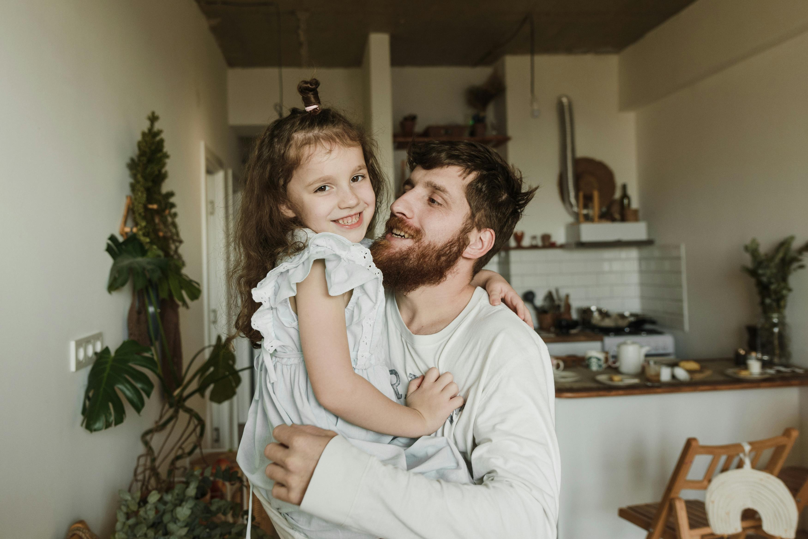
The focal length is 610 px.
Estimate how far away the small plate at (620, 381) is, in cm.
304.7
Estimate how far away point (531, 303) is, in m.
5.242
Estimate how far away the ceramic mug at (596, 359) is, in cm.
339.1
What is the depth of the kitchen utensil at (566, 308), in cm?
518.0
